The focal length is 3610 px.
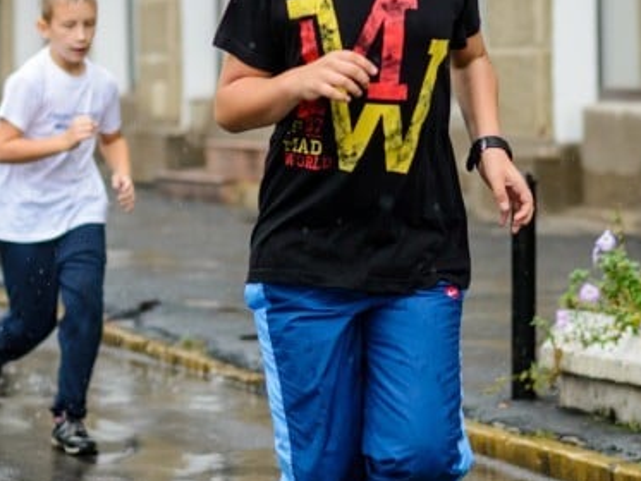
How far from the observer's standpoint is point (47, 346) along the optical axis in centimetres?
1684

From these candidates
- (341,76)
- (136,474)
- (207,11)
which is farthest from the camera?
(207,11)

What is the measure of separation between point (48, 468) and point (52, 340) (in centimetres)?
532

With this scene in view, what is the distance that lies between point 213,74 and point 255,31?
75.3 ft

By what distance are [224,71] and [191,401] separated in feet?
23.1

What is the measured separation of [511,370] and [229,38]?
6670mm

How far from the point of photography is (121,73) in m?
32.8

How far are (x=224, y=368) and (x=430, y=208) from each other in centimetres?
807

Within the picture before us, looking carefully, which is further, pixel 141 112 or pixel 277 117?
pixel 141 112

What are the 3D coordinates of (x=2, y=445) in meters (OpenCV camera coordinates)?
(-1.11, 0.72, 12.59)

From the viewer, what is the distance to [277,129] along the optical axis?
735 cm

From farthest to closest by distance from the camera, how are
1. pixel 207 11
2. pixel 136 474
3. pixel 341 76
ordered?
pixel 207 11 > pixel 136 474 > pixel 341 76

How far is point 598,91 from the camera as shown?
2285cm

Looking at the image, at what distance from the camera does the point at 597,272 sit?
1831 cm

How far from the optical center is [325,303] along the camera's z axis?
7321 mm

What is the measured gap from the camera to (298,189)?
7.31 m

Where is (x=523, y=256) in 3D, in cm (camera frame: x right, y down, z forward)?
(72, 6, 1280)

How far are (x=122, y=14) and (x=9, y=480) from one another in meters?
21.3

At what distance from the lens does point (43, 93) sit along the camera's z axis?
12.7 m

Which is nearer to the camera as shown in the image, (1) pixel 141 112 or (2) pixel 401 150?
(2) pixel 401 150

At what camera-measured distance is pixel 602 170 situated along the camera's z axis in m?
22.2

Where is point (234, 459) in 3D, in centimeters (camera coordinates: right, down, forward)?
(-29, 74, 1226)
